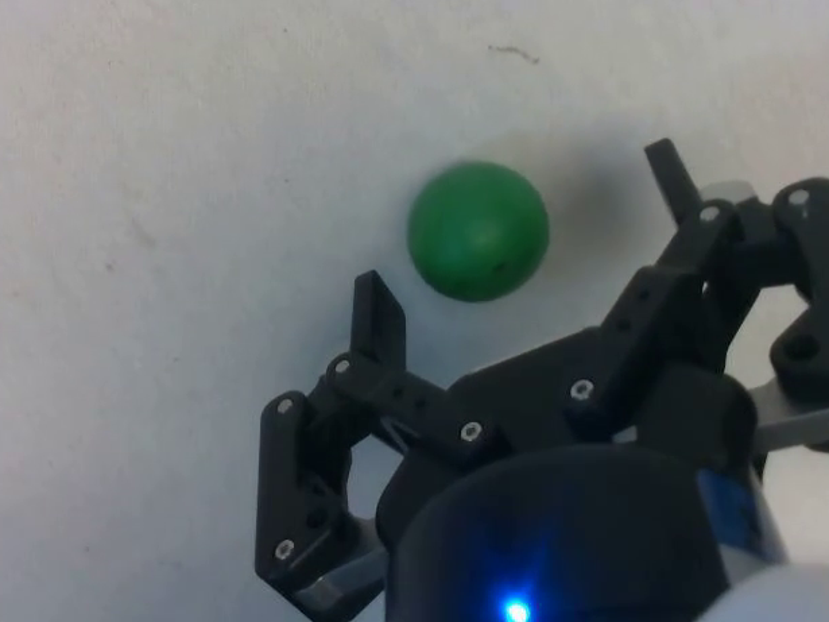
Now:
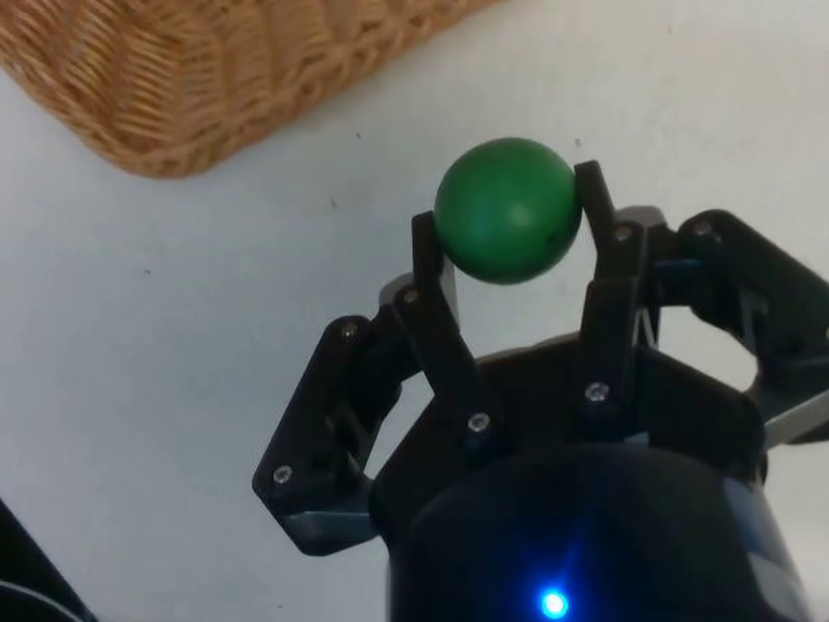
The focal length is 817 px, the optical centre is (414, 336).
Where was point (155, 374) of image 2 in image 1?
out of view
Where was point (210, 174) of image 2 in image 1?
out of view
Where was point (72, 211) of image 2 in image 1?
out of view
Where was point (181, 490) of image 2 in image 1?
out of view
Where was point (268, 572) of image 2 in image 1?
out of view
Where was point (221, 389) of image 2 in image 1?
out of view
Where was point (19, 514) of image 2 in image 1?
out of view
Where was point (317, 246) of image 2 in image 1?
out of view
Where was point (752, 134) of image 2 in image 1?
out of view
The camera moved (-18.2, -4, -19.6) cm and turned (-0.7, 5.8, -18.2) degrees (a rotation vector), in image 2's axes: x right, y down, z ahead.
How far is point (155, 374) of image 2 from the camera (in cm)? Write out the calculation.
In image 1: out of view, so can't triangulate
Depth ≈ 50.3 cm
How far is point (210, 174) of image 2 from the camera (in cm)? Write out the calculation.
In image 1: out of view, so can't triangulate
Depth ≈ 41.5 cm
